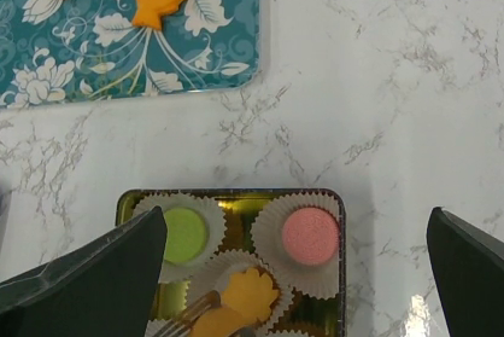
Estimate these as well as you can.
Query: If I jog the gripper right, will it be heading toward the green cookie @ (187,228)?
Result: No
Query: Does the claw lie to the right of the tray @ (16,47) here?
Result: Yes
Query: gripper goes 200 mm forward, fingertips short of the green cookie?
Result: No
